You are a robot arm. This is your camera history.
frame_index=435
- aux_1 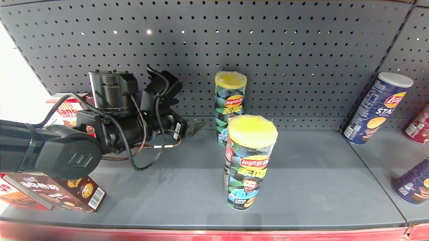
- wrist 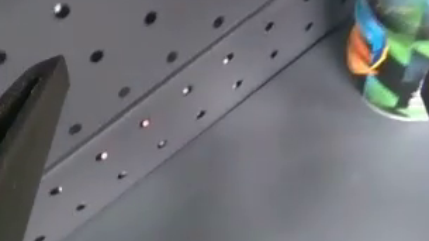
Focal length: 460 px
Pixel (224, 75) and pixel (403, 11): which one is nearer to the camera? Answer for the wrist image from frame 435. pixel (403, 11)
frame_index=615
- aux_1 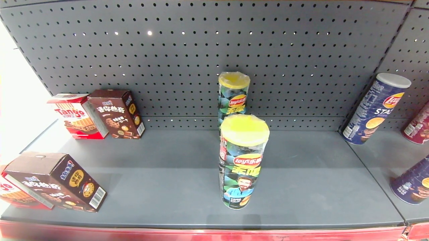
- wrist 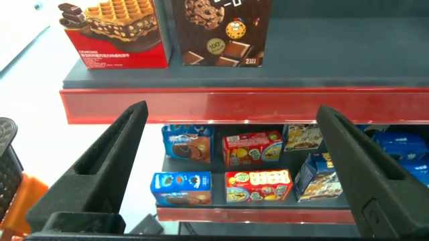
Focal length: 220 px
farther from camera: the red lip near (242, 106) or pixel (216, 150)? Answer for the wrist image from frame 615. pixel (216, 150)
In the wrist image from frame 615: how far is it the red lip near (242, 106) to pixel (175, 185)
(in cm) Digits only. 32.9
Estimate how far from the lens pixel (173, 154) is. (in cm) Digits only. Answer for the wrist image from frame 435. 24.1
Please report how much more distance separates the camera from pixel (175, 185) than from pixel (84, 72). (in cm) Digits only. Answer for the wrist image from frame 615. 25.5
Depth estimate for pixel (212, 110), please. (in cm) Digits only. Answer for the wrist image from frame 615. 23.8
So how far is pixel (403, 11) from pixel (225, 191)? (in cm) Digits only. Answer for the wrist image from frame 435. 11.3
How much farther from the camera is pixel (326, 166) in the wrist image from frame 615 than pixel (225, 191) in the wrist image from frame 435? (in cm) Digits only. 21.5
